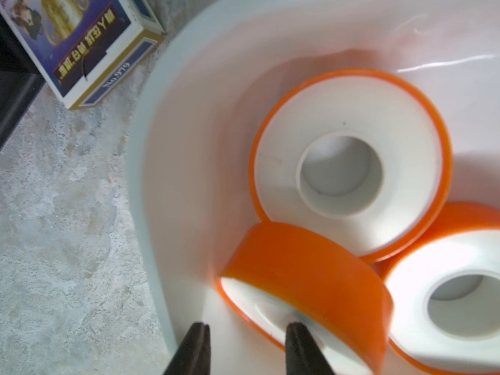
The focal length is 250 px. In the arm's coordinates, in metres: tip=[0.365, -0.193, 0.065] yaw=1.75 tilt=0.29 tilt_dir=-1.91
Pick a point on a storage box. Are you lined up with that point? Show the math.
Storage box: at (78, 14)
Where the gripper would land: (271, 251)
Gap right in the picture ≈ -0.088 m
Gap up in the picture ≈ 0.114 m
Picture right, in the arm's axes = (cos(yaw), sin(yaw)) = (cos(1.75), sin(1.75)) = (-0.178, 0.984)
Picture up, in the arm's axes = (-sin(yaw), cos(yaw)) = (-0.984, -0.178)
Move = gap right × picture right + gap up × picture up = -0.088 × (-0.178, 0.984) + 0.114 × (-0.984, -0.178) = (-0.097, -0.107) m
Target = tip + move = (0.365, -0.193) + (-0.097, -0.107) = (0.268, -0.300) m
Distance to move = √((-0.097)² + (-0.107)²) = 0.144 m
Lined up (within 0.02 m)? 0.144 ≥ 0.02, so no
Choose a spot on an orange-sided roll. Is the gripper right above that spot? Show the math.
Orange-sided roll: at (497, 299)
Where the gripper would land: (271, 251)
Gap right in the picture ≈ 0.100 m
Gap up in the picture ≈ 0.002 m
Picture right, in the arm's axes = (cos(yaw), sin(yaw)) = (cos(1.75), sin(1.75)) = (-0.178, 0.984)
Picture up, in the arm's axes = (-sin(yaw), cos(yaw)) = (-0.984, -0.178)
Move = gap right × picture right + gap up × picture up = 0.100 × (-0.178, 0.984) + 0.002 × (-0.984, -0.178) = (-0.020, 0.098) m
Target = tip + move = (0.365, -0.193) + (-0.020, 0.098) = (0.345, -0.095) m
Distance to move = √((-0.020)² + 0.098²) = 0.100 m
Lined up (within 0.02 m)? 0.100 ≥ 0.02, so no
